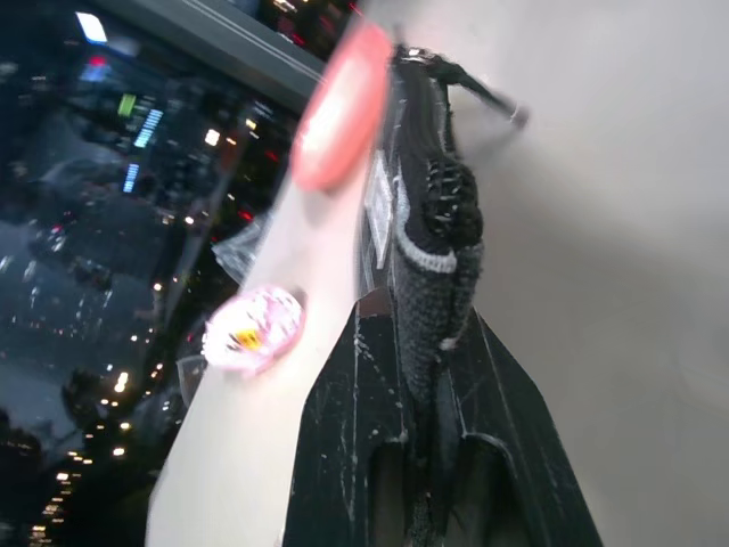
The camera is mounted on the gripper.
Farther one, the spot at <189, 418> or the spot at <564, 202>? The spot at <189, 418>.
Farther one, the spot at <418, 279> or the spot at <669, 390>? The spot at <669, 390>.
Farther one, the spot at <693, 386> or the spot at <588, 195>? The spot at <588, 195>.
